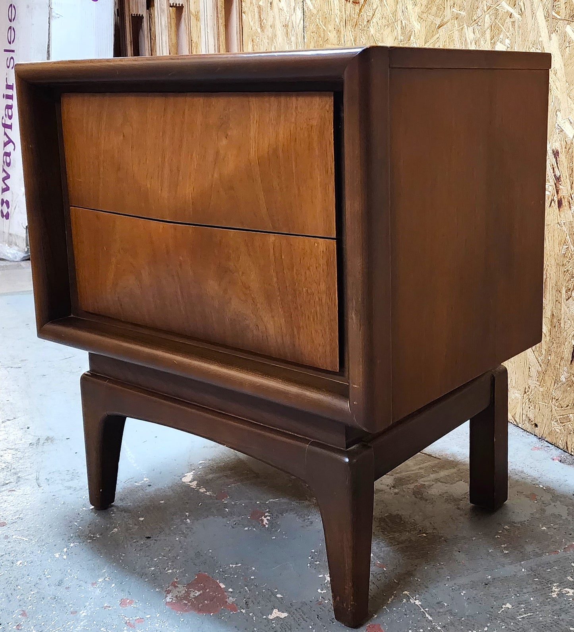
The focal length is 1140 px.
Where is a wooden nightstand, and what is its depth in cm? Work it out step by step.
Location: (295, 259)
Edges: (29, 192), (538, 316)
Size in the image = √((538 − 29)² + (316 − 192)²) = 524 px
Actual size ≈ 67.5 cm
Depth = focal length × actual size / size in the image = 1140 × 67.5 / 524 = 146.9 cm
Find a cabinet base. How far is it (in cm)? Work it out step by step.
Location: (314, 461)
Edges: (87, 439), (507, 477)
Size in the image = √((507 − 87)² + (477 − 439)²) = 422 px
Actual size ≈ 58.1 cm
Depth = focal length × actual size / size in the image = 1140 × 58.1 / 422 = 157.0 cm
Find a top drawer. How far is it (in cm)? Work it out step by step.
Location: (205, 158)
Edges: (65, 145), (334, 170)
Size in the image = √((334 − 65)² + (170 − 145)²) = 270 px
Actual size ≈ 34.3 cm
Depth = focal length × actual size / size in the image = 1140 × 34.3 / 270 = 144.8 cm
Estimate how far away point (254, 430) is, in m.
1.518
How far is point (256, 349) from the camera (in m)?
1.478
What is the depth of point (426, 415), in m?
1.574
